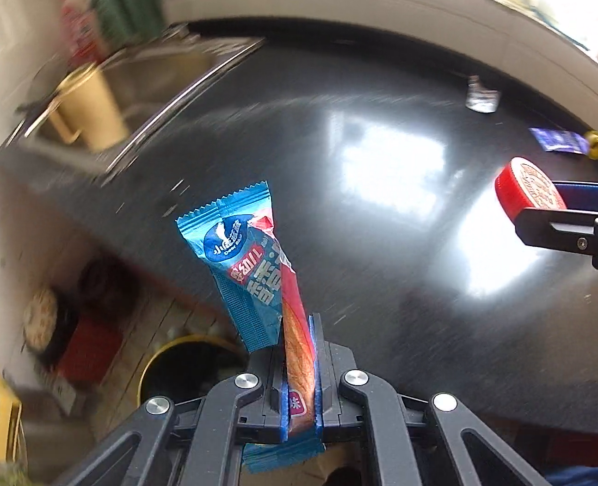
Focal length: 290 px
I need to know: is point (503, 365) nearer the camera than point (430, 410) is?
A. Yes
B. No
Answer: B.
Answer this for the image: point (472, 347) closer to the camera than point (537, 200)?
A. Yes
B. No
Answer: B.
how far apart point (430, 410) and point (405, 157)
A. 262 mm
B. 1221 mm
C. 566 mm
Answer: A.
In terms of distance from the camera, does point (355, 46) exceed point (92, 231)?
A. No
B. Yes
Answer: B.
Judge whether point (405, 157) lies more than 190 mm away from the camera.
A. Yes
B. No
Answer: A.
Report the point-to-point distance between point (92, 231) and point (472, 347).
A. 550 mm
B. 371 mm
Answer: B.
